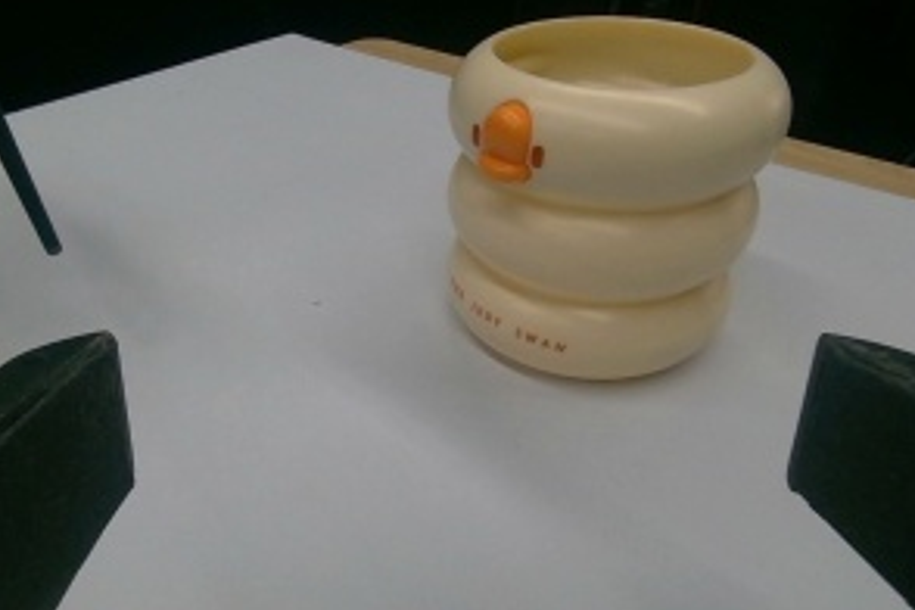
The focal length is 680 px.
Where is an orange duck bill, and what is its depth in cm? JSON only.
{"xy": [508, 144], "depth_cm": 18.5}
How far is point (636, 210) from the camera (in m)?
0.191
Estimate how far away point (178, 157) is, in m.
0.398
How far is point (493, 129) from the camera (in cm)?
18.7
